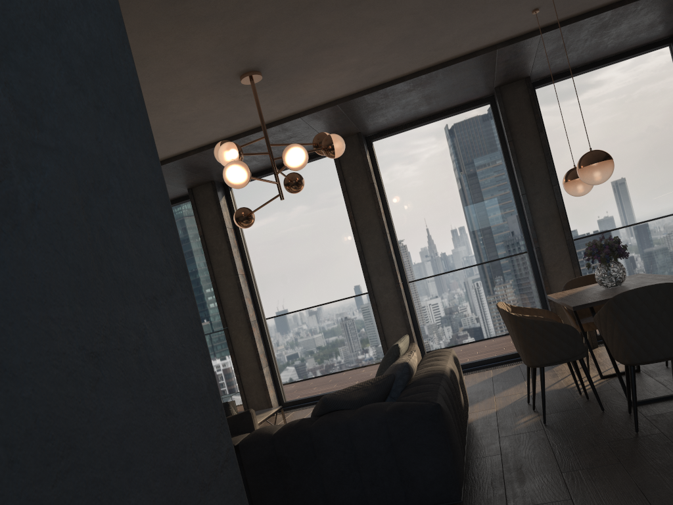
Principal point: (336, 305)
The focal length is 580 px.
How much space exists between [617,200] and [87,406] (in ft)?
22.5

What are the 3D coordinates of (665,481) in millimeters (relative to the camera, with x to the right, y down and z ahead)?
(1517, 811, 2677)

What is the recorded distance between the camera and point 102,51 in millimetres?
694

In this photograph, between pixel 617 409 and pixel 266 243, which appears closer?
pixel 617 409

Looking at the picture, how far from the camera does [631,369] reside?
11.3 ft

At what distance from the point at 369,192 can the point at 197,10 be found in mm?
3562

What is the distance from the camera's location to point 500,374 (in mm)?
6148

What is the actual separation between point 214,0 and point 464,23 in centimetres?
214

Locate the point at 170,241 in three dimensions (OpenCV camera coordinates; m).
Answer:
(-0.21, -0.08, 0.74)

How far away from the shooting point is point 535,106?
20.5ft

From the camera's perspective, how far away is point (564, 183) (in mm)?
4680

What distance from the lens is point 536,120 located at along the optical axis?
624 cm

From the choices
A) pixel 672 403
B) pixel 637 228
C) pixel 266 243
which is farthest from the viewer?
pixel 266 243

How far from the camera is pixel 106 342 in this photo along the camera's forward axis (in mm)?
571

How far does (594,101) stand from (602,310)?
392 centimetres

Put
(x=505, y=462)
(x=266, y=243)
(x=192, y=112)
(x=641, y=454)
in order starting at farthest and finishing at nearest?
(x=266, y=243)
(x=192, y=112)
(x=505, y=462)
(x=641, y=454)

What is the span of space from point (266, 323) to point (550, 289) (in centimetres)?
345

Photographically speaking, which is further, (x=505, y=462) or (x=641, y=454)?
(x=505, y=462)

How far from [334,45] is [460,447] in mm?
3100

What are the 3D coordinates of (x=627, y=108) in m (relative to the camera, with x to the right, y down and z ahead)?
(3.15, -2.14, 6.29)

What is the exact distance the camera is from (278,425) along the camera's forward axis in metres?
3.26

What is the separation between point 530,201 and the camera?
634cm

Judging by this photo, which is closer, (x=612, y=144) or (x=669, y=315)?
(x=669, y=315)
